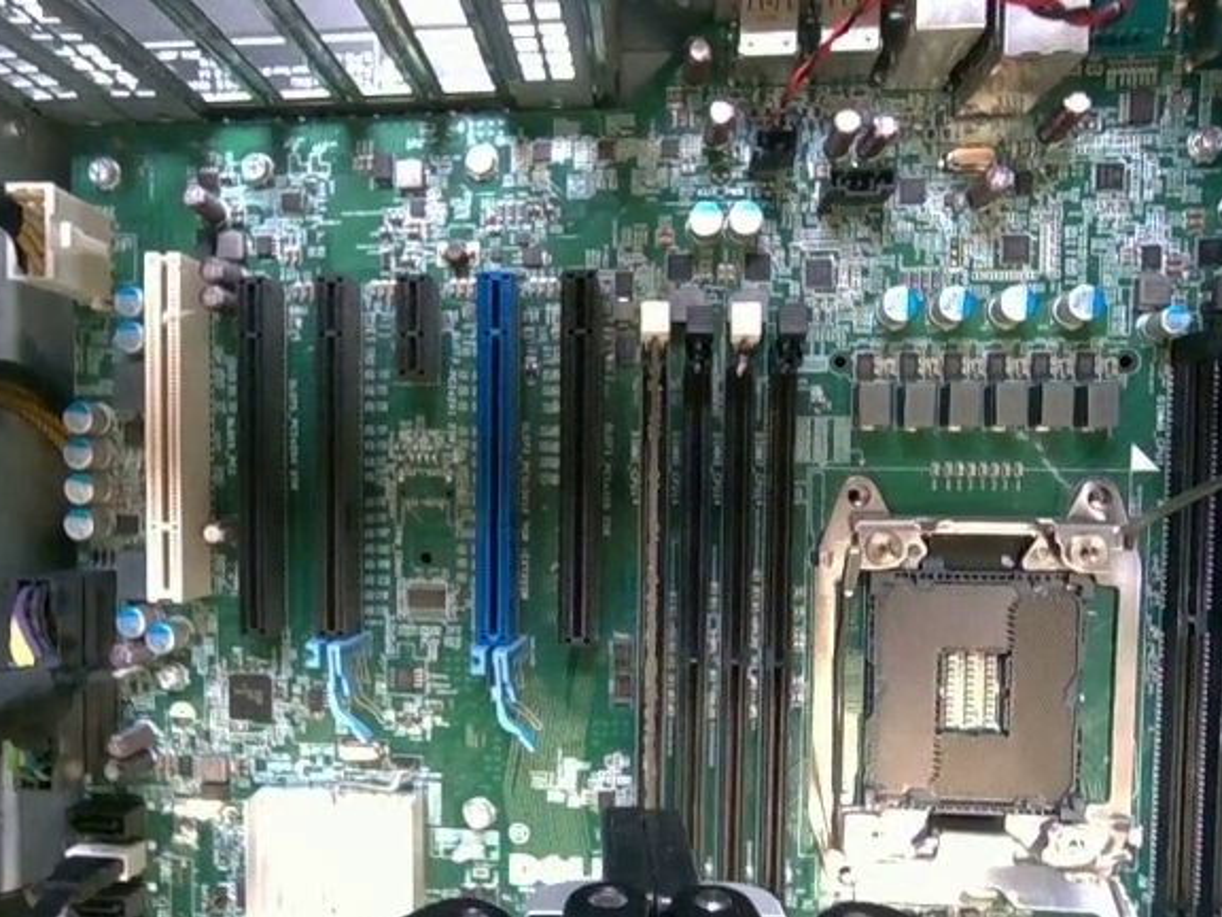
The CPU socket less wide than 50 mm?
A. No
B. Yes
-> A
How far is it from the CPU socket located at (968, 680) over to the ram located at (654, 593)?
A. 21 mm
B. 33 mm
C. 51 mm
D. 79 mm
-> D
